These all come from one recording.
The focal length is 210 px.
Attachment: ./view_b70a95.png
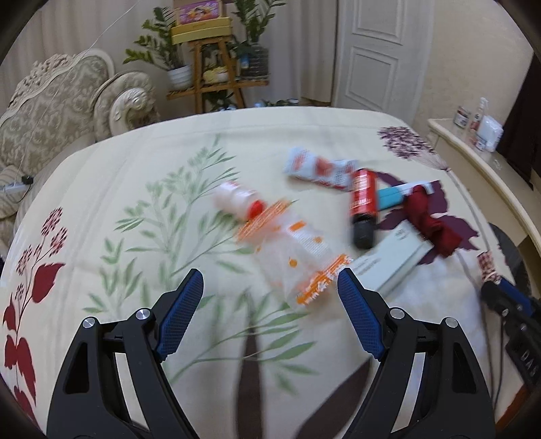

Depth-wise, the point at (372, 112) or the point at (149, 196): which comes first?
point at (149, 196)
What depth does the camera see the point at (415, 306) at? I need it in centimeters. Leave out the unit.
11.5
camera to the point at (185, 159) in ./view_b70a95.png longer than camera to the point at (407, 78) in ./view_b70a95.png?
no
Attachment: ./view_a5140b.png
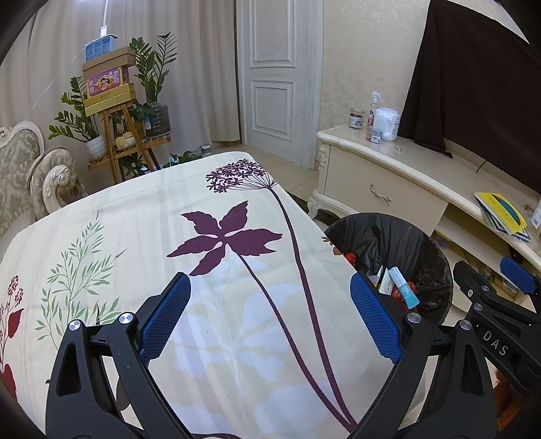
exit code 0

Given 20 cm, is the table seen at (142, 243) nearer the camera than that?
no
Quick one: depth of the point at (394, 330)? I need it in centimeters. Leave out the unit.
6.3
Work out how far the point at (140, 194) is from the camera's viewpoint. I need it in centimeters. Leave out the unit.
33.1
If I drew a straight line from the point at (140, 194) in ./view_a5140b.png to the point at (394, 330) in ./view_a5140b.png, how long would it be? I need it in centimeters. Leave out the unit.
40.7
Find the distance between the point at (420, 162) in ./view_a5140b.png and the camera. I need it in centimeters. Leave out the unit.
69.9
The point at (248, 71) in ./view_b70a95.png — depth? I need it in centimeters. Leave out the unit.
92.1
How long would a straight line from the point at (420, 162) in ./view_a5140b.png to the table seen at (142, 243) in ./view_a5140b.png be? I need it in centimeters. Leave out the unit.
96.9
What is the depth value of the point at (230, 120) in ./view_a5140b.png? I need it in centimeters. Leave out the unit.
194.7
